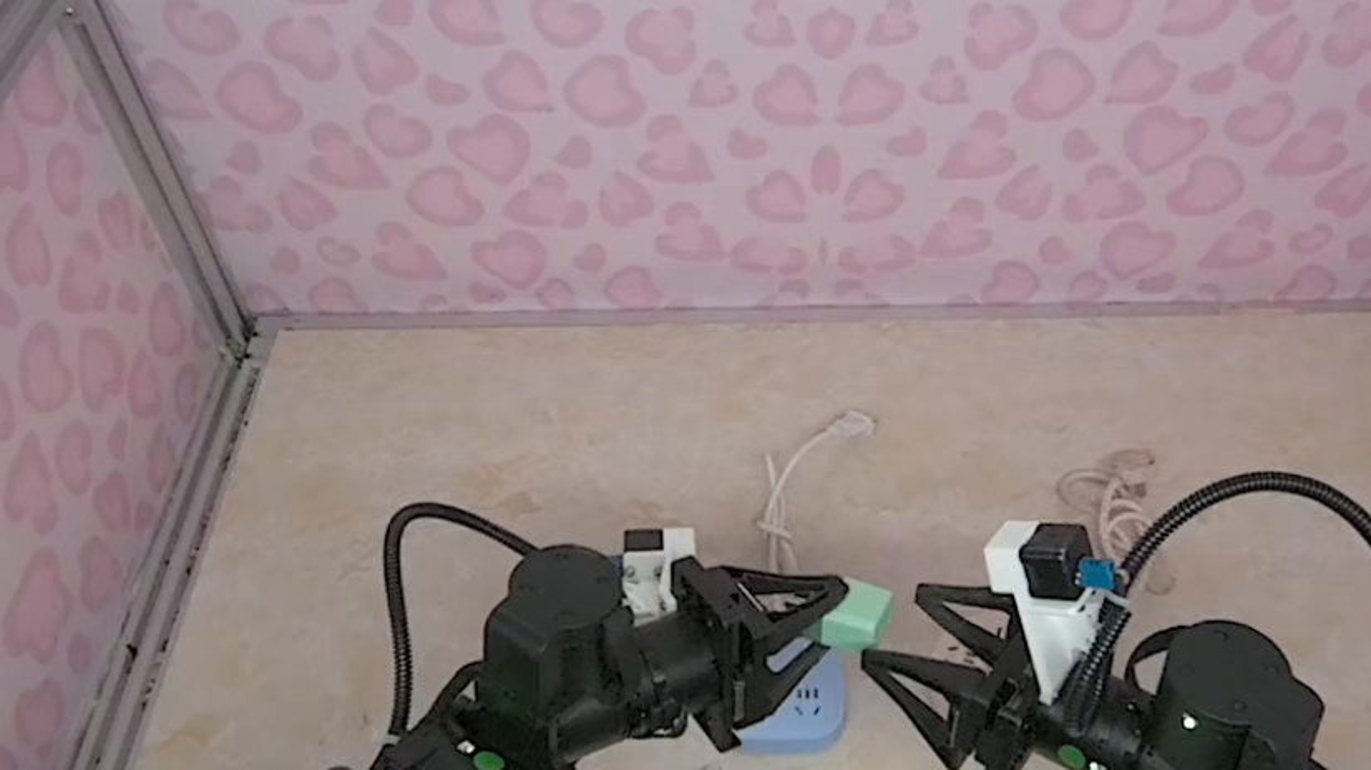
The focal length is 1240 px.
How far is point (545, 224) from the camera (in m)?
1.181
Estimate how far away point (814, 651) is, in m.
0.746
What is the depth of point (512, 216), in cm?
117.4
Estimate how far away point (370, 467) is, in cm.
112.8
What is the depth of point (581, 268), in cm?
122.4
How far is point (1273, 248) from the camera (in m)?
1.213
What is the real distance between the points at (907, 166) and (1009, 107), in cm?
10.6
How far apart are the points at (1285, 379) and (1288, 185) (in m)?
0.182
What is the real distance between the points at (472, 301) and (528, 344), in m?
0.082
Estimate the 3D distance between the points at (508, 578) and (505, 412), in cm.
55.9
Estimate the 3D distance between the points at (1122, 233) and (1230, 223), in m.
0.102
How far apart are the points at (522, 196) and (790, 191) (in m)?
0.251
